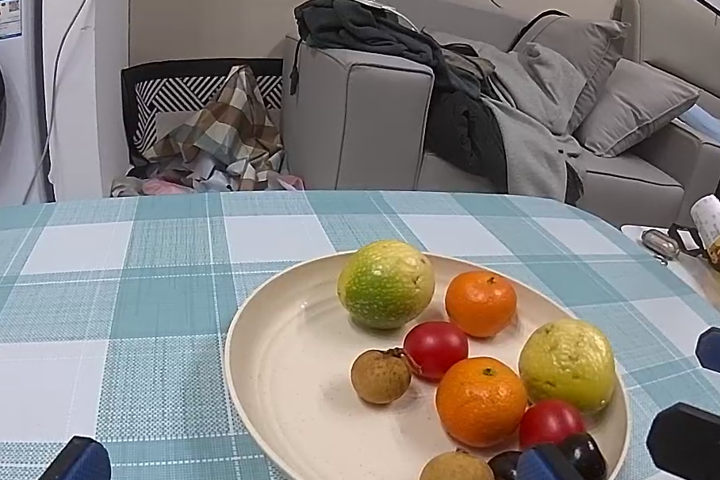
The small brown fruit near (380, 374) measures 1.1 in across.
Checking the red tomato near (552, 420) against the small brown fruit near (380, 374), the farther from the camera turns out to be the small brown fruit.
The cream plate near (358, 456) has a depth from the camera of 7.7 in.
